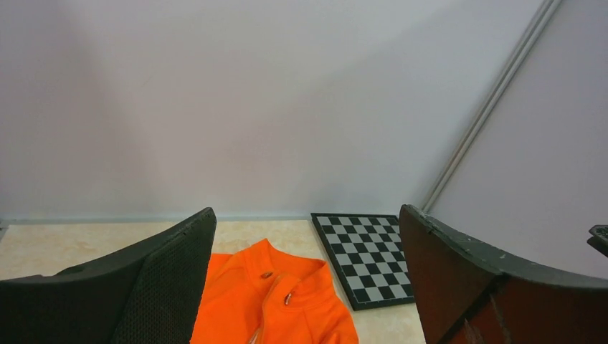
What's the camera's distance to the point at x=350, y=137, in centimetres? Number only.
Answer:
83.2
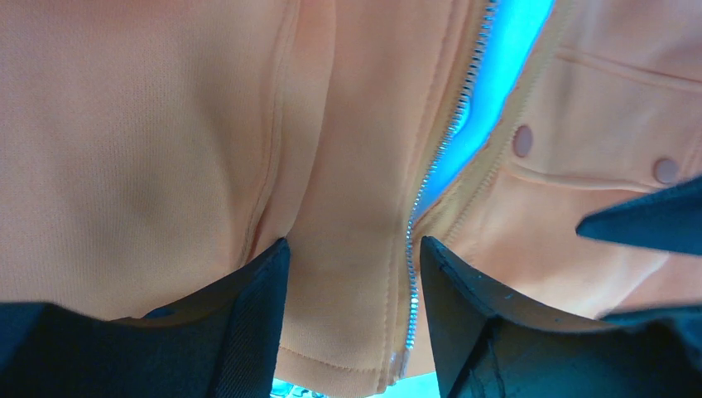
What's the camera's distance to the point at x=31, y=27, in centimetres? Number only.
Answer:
9.9
